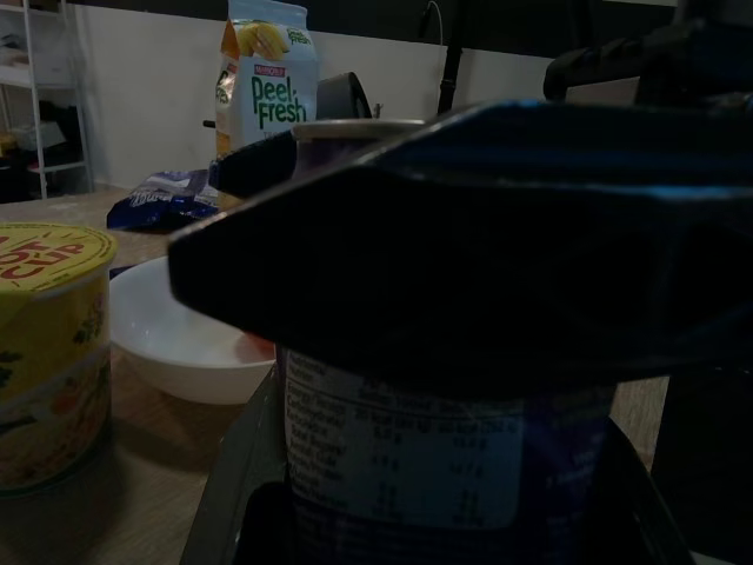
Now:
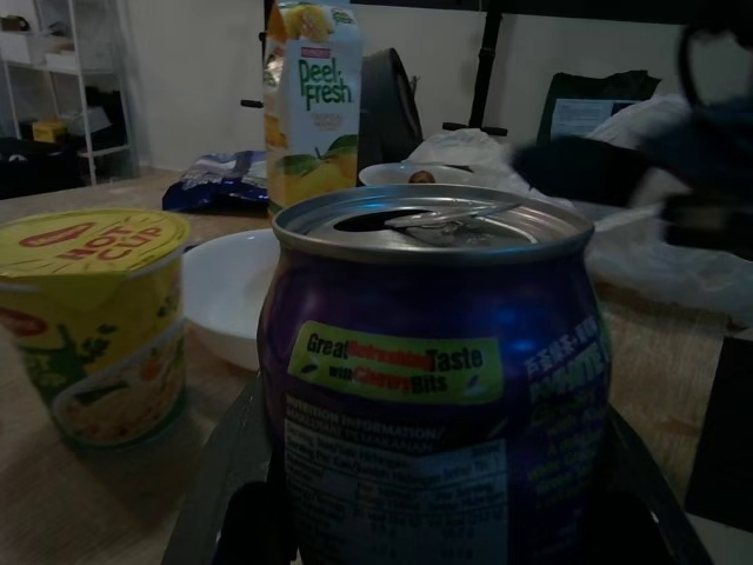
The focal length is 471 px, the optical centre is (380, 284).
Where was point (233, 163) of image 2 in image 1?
[187, 181]
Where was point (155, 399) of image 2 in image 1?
[71, 435]
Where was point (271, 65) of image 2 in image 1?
[224, 81]
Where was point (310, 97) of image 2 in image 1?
[263, 115]
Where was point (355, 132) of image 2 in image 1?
hidden
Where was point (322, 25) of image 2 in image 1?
[277, 44]
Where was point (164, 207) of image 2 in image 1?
[108, 225]
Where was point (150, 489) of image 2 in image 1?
[55, 540]
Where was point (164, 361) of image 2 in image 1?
[81, 392]
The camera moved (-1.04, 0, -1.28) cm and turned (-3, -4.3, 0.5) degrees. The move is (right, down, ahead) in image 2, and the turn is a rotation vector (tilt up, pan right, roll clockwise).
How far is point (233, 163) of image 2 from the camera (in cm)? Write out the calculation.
Same point in image 1: (187, 181)
Lens distortion: small
Corrected for the turn = (187, 181) rotated by (3, 4.3, -0.5) degrees = (224, 160)
Shift in x = 224 − 233 = -9 px, too small to triangulate
Depth ≈ 63.1 cm
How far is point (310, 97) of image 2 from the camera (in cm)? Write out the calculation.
Same point in image 1: (263, 115)
Lens distortion: small
Corrected for the turn = (263, 115) rotated by (3, 4.3, -0.5) degrees = (296, 90)
Shift in x = 296 − 310 = -14 px
Pixels from centre = 296 − 380 = -84 px
Depth = (focal length × move right − pixels from centre × move ahead) / shift = (471 × (-1.04) − (-84) × (-1.28)) / (-14) = (-489.84 − 107.52) / (-14) = -597.36 / (-14) = 42.7 cm
